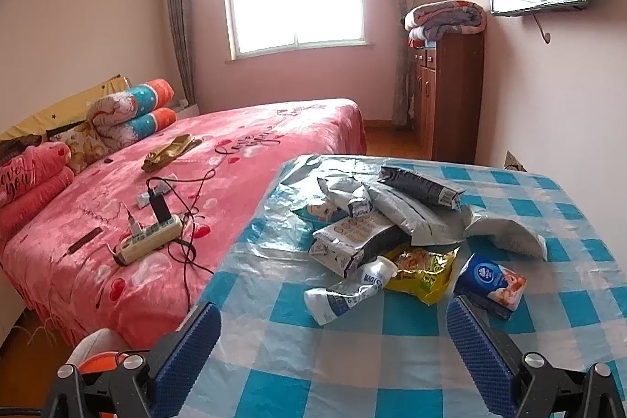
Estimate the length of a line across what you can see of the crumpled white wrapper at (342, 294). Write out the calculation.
Real span: about 9.4 cm
Edge pixels: (308, 311), (397, 269)
Apparent span = sqrt((397 - 308)^2 + (311 - 269)^2) = 98 px
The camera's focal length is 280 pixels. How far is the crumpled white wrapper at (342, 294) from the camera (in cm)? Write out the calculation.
Distance from the camera = focal length * real span / apparent span = 280 * 9.4 / 98 = 26.9 cm
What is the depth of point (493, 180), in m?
0.494
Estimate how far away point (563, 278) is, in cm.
27.5
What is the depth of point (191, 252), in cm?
52.6
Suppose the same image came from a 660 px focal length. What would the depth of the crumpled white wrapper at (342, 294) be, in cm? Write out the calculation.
Distance from the camera = focal length * real span / apparent span = 660 * 9.4 / 98 = 63.3 cm
